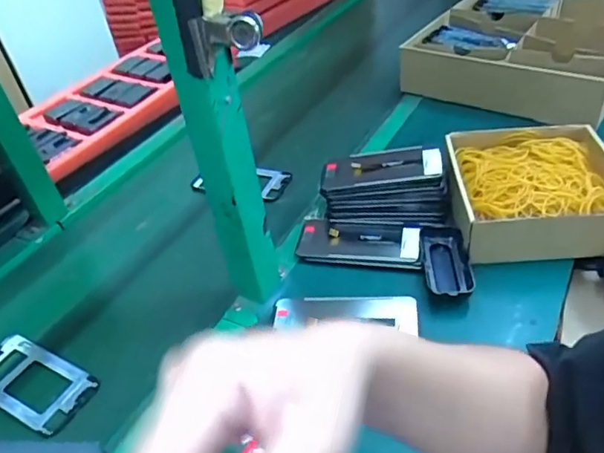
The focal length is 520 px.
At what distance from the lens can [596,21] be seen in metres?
0.925

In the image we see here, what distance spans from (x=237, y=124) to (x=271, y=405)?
339mm

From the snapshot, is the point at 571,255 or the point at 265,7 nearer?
the point at 571,255

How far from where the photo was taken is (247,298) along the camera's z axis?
0.628 meters

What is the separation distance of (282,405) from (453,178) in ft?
1.699

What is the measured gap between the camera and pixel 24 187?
777 millimetres

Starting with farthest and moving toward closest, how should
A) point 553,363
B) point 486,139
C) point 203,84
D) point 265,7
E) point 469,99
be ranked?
1. point 265,7
2. point 469,99
3. point 486,139
4. point 203,84
5. point 553,363

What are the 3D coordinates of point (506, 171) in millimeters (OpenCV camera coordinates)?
(259, -69, 665)

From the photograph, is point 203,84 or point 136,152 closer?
point 203,84

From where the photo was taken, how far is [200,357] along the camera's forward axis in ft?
0.681

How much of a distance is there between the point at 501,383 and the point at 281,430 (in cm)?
19.4

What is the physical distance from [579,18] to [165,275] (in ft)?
2.710

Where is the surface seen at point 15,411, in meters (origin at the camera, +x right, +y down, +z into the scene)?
(-0.312, 0.201, 0.571)

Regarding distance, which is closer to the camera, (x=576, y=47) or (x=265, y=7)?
(x=576, y=47)

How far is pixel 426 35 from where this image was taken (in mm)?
1017

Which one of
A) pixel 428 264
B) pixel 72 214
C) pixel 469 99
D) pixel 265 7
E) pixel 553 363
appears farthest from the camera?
pixel 265 7

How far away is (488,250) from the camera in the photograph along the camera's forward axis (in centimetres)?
63.1

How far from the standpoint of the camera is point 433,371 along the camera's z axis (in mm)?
298

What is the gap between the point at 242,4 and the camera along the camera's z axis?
131.8cm

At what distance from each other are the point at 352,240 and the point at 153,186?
1.054 feet

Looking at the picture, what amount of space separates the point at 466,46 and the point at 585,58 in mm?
197

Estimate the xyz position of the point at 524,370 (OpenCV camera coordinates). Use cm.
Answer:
(15.2, 9.9, 35.8)

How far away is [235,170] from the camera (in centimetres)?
50.9
